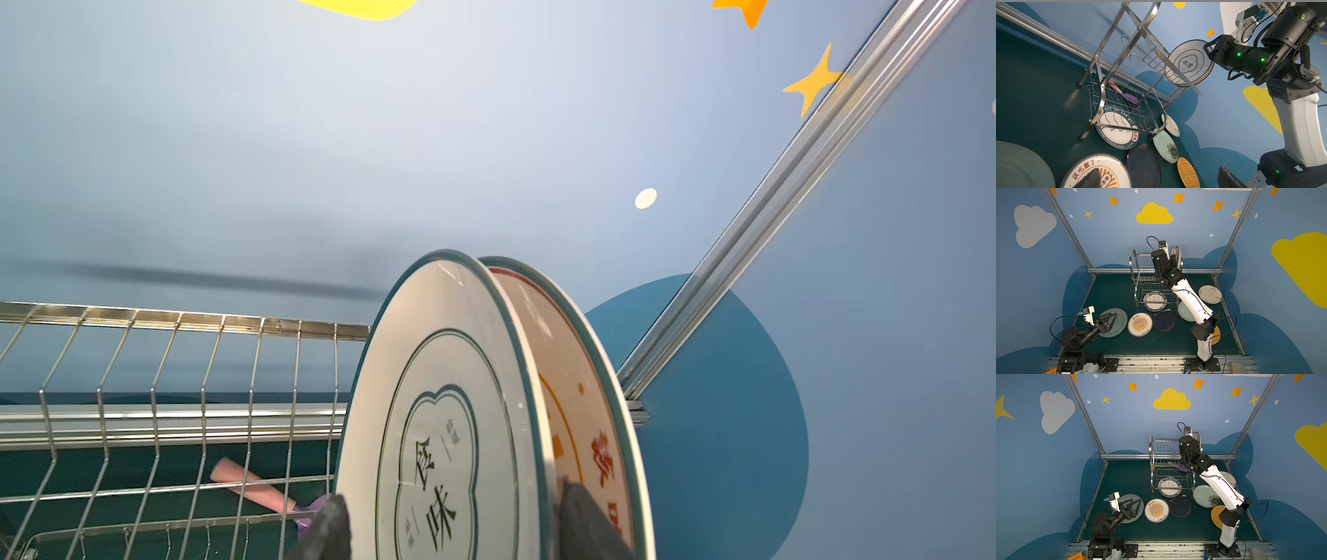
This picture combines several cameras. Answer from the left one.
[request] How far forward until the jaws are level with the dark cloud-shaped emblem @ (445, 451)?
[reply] 6.5 cm.
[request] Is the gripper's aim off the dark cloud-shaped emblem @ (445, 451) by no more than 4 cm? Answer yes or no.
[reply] No.
